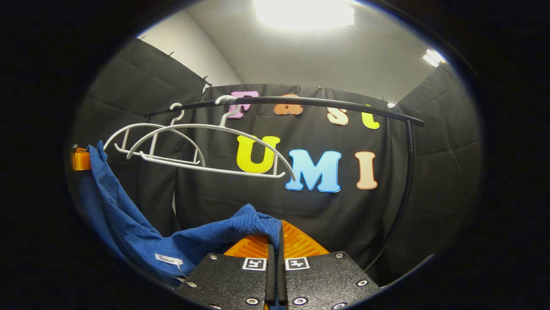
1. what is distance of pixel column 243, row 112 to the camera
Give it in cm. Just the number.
106.9
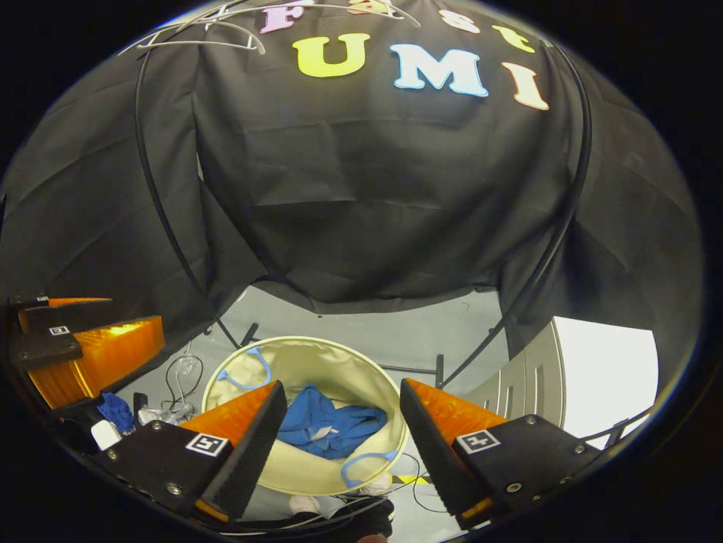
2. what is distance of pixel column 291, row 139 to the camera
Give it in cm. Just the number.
65.8
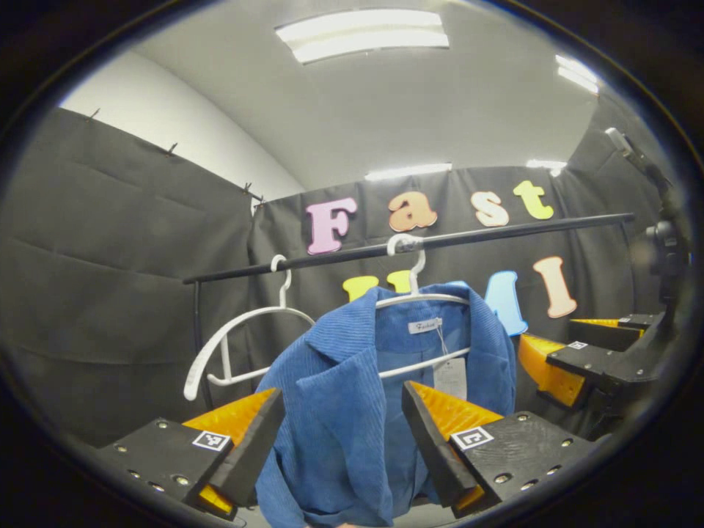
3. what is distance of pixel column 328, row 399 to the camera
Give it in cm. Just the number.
18.8
